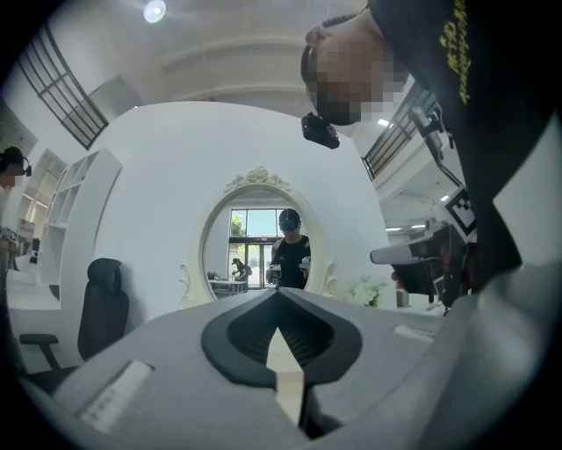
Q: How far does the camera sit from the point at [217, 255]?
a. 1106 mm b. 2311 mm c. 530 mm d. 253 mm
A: c.
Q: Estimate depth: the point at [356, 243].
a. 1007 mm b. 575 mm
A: b.
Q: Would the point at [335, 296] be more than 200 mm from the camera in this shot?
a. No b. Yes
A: b.
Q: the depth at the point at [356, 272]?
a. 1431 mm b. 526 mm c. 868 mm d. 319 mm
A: b.
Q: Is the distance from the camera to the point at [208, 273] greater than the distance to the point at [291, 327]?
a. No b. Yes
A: b.
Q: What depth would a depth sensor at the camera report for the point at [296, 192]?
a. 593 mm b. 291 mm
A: a.
